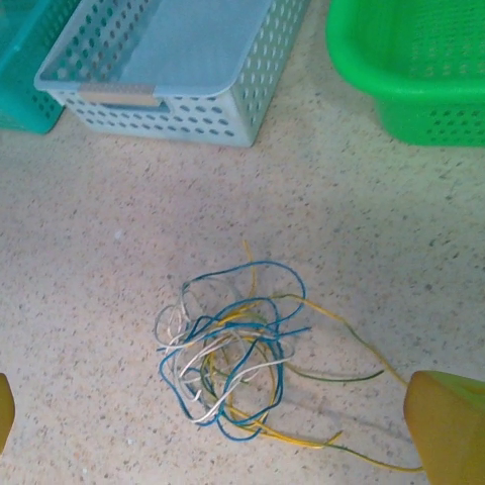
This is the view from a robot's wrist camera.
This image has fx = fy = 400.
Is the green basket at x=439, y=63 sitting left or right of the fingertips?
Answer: right
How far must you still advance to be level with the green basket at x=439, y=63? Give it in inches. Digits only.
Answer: 11.0
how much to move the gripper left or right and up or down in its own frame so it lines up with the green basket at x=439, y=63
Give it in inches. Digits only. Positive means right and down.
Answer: [7.4, -2.6]
